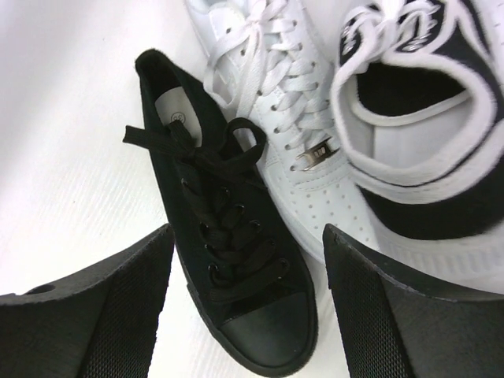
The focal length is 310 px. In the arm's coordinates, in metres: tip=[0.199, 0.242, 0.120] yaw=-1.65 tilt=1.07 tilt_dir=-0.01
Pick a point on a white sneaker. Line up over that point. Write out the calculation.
White sneaker: at (270, 72)
Going straight down, the gripper lands at: (258, 238)
Gap right in the picture ≈ 0.012 m
Gap up in the picture ≈ 0.095 m
Picture right, in the arm's axes = (cos(yaw), sin(yaw)) = (cos(-1.65), sin(-1.65)) = (-0.079, -0.997)
Picture up, in the arm's axes = (-sin(yaw), cos(yaw)) = (0.997, -0.079)
Move = gap right × picture right + gap up × picture up = 0.012 × (-0.079, -0.997) + 0.095 × (0.997, -0.079) = (0.094, -0.019) m
New position = tip + move = (0.199, 0.242) + (0.094, -0.019) = (0.293, 0.223) m
Length of the move = √(0.094² + (-0.019)²) = 0.096 m
Lined up to begin with (within 0.02 m)? 0.096 ≥ 0.02, so no
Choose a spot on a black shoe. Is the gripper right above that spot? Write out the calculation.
Black shoe: at (250, 287)
Going straight down, the gripper lands at: (258, 238)
Gap right in the picture ≈ -0.005 m
Gap up in the picture ≈ -0.031 m
Picture right, in the arm's axes = (cos(yaw), sin(yaw)) = (cos(-1.65), sin(-1.65)) = (-0.079, -0.997)
Picture up, in the arm's axes = (-sin(yaw), cos(yaw)) = (0.997, -0.079)
Move = gap right × picture right + gap up × picture up = -0.005 × (-0.079, -0.997) + (-0.031) × (0.997, -0.079) = (-0.031, 0.007) m
New position = tip + move = (0.199, 0.242) + (-0.031, 0.007) = (0.168, 0.249) m
Length of the move = √((-0.031)² + 0.007²) = 0.032 m
Lined up (within 0.02 m)? 0.032 ≥ 0.02, so no
